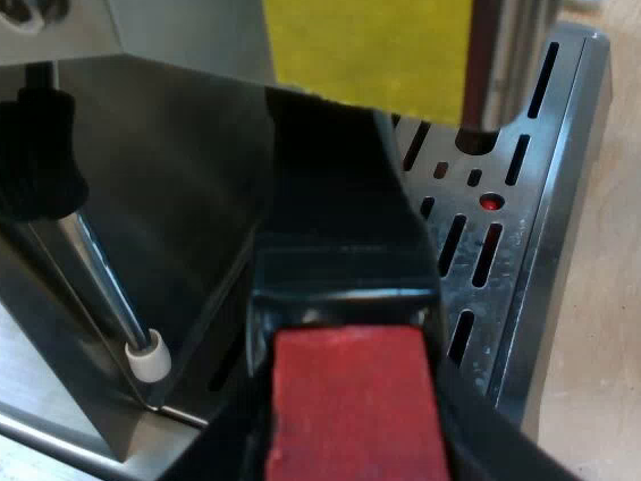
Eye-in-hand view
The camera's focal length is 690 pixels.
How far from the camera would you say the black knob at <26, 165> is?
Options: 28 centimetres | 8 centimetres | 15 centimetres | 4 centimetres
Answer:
15 centimetres
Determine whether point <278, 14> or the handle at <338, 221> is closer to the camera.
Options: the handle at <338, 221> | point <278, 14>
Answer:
point <278, 14>
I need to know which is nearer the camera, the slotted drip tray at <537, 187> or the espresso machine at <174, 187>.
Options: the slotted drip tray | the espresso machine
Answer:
the espresso machine
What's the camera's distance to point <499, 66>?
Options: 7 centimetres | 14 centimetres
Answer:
7 centimetres
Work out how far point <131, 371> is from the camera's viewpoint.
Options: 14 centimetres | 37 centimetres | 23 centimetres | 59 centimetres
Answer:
23 centimetres
